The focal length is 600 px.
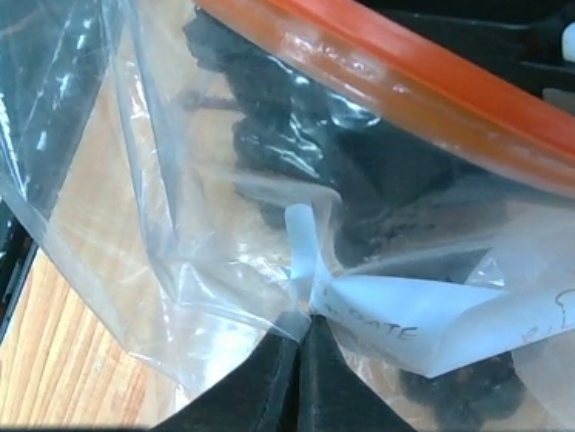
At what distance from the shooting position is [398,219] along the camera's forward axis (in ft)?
0.421

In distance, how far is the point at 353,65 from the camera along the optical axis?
90 millimetres

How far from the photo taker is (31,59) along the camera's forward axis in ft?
0.816

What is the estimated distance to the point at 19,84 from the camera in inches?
9.78

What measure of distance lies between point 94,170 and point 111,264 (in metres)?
0.038

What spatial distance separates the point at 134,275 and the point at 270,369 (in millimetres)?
146

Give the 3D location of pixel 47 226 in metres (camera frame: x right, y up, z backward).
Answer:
(-0.094, -0.004, -0.242)

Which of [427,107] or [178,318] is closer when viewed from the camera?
[427,107]

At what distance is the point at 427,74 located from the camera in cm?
8.5

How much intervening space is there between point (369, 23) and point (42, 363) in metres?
0.200

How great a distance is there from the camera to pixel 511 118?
0.281ft

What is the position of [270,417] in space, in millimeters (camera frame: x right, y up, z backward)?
(-2, -28, -83)

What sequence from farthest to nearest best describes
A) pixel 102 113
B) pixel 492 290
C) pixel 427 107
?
pixel 102 113, pixel 492 290, pixel 427 107

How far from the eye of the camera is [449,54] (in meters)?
0.085

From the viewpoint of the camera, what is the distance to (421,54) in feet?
0.279

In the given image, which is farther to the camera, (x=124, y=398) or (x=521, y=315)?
(x=124, y=398)

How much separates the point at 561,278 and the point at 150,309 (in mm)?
159

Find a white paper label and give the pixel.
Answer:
[457, 326]
